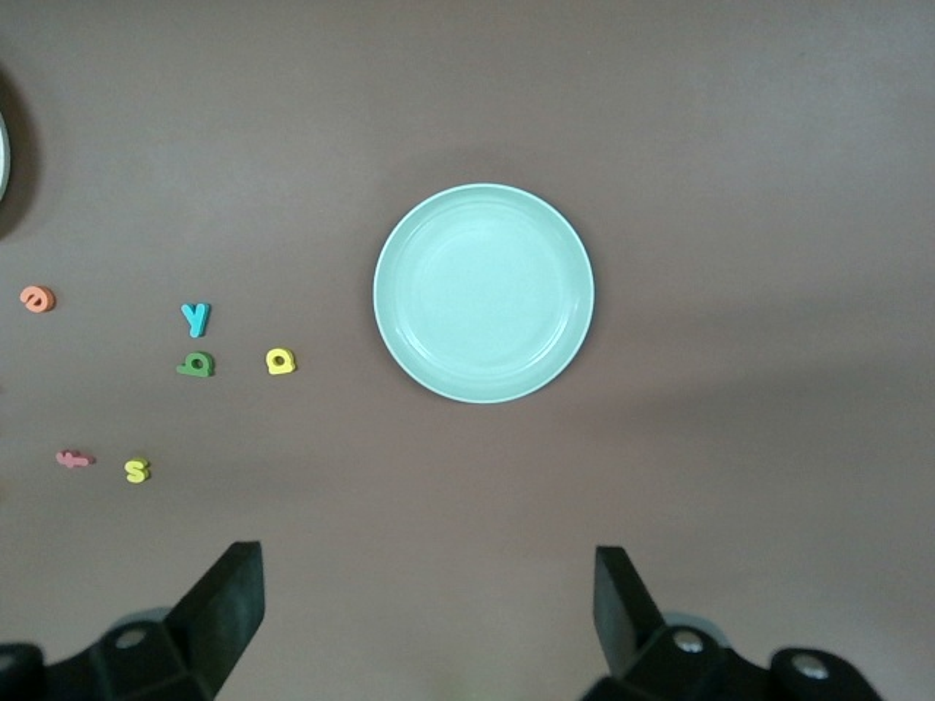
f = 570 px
Alignment to the blue plate near (482, 281), two components please: lateral and vertical. [metres] Answer: You point straight at the blue plate near (482, 281) after moving 0.025 m to the right and 0.084 m up.
Let me know the depth of the blue plate near (482, 281). [metres] Answer: The distance between the lens and the blue plate near (482, 281) is 0.526 m.
